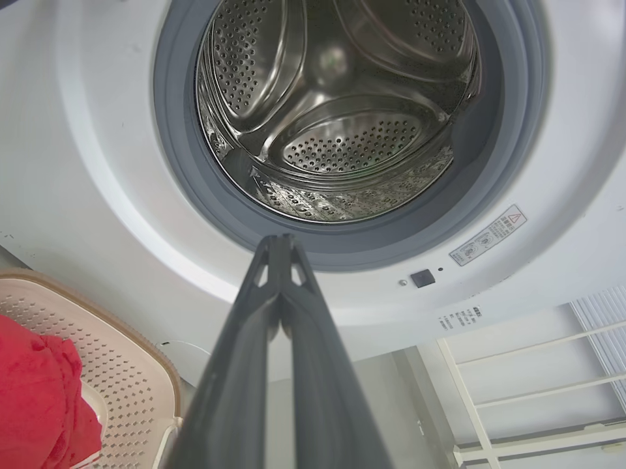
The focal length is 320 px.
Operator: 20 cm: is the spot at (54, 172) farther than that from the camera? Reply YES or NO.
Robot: YES
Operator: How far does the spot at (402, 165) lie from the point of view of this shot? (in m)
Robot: The depth is 0.727 m.
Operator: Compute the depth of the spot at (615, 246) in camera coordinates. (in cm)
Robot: 33.4 cm, roughly.
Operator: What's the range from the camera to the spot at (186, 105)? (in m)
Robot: I'd say 0.306 m.
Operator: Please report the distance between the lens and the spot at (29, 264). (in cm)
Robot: The spot at (29, 264) sits about 42.0 cm away.
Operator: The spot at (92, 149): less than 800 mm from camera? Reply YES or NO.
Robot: YES
